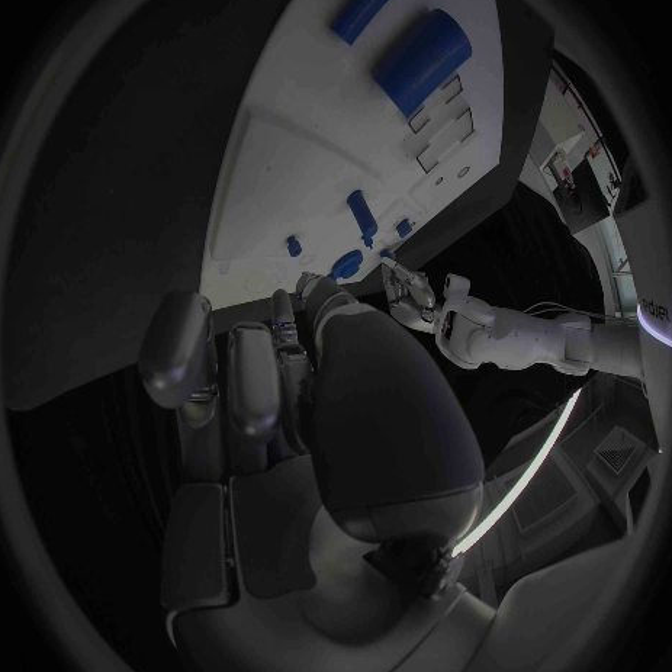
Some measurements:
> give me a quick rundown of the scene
Dim fisheye view from a robot hand, with its dark grey fingers filling the lower part of the frame. Ahead is a white work surface with several blue parts on it, and another robot arm reaches in from the right. The rest of the room is mostly dark, with a bright light strip at lower right.
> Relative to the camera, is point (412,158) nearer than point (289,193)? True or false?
false
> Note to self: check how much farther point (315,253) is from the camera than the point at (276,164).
5.4 inches.
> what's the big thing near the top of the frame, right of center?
a blue cylindrical part
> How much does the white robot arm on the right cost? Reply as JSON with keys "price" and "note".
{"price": null, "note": "can't tell the price from the photo"}
